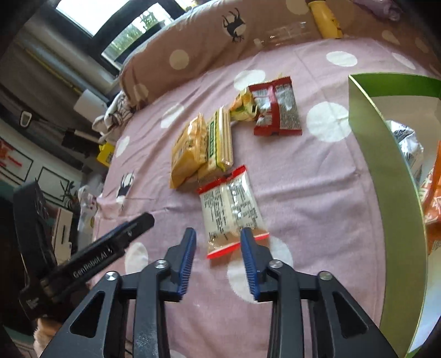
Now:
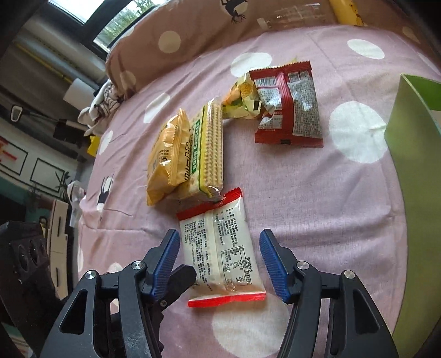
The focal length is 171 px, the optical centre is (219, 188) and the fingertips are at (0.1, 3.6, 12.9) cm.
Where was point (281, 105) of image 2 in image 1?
[270, 108]
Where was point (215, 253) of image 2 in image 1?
[229, 209]
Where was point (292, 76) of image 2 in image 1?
[278, 88]
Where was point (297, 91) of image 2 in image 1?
[281, 98]
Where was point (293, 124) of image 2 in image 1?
[279, 121]
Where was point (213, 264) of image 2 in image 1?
[228, 216]
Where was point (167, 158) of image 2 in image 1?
[192, 146]
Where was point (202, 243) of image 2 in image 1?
[218, 204]
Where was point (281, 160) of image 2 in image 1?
[273, 146]
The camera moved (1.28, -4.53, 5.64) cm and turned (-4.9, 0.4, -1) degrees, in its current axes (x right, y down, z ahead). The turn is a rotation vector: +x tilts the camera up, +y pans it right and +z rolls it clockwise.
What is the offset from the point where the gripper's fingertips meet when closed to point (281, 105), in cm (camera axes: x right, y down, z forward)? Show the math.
In image 1: (270, 108)
Lens distortion: too large to triangulate
Depth by eye ≈ 12.7 cm
Right of the camera ≈ 5.3 cm
Down from the camera ≈ -7.1 cm
From the fingertips = (right, down, depth) - fingertips = (5.3, -7.1, 12.7) - (0.1, 3.6, 12.9) = (5.2, -10.7, -0.2) cm
Between the fingers? no
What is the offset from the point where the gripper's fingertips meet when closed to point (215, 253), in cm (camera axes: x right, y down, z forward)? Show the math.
In image 1: (229, 209)
Lens distortion: small
With the camera's turn undone = (229, 209) rotated by (4.9, -0.4, 1) degrees = (227, 194)
Disparity in y = 194 - 253 = -59 px
Pixels from centre = 194 - 188 = 6 px
Depth = (focal length * move down - pixels from centre * move ahead) / disparity = (171 * (-4.53) - 6 * 5.64) / (-59) = (-774.63 - 33.84) / (-59) = -808.47 / (-59) = 13.7 cm
Right of the camera ≈ -0.4 cm
Down from the camera ≈ 5.5 cm
From the fingertips = (right, down, depth) - fingertips = (-0.4, 5.5, 13.7) - (0.1, 3.6, 12.9) = (-0.5, 1.9, 0.8) cm
Between the fingers? no
